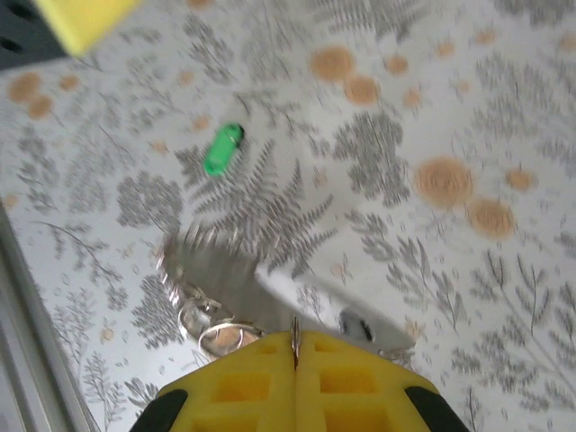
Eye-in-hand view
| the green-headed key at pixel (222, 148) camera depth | 11.7 in |
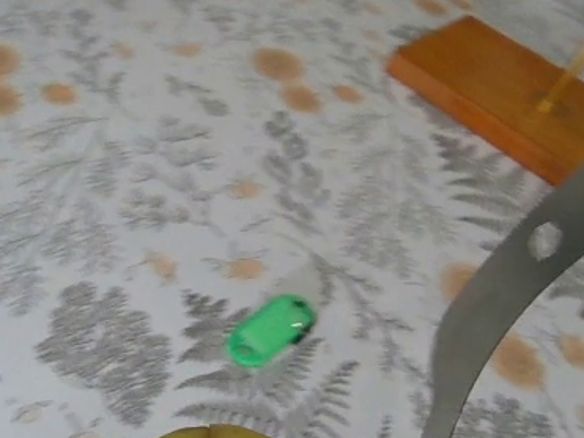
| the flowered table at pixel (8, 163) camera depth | 13.5 in |
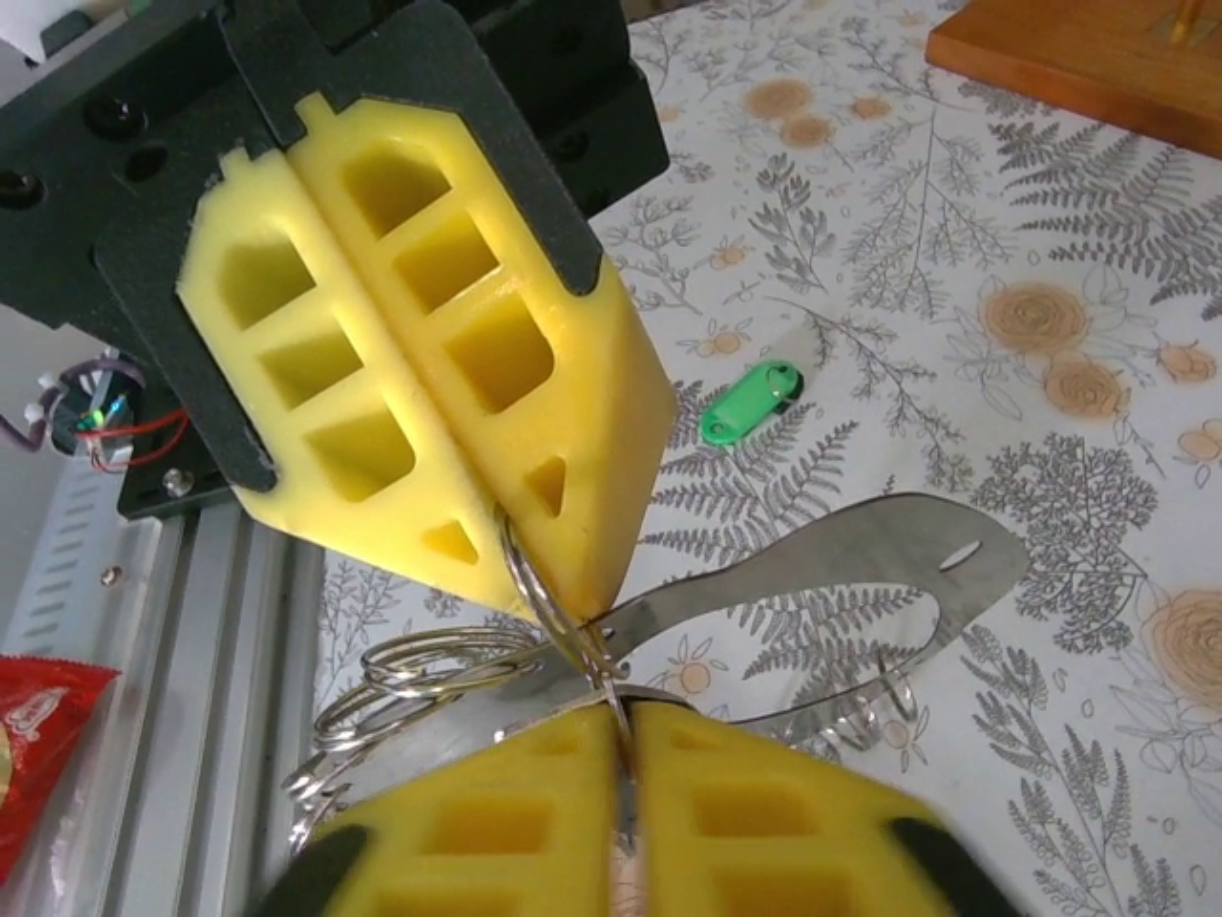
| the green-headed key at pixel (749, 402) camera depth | 12.3 in |
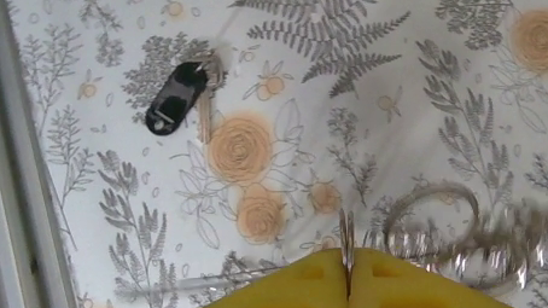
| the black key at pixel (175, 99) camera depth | 11.1 in |
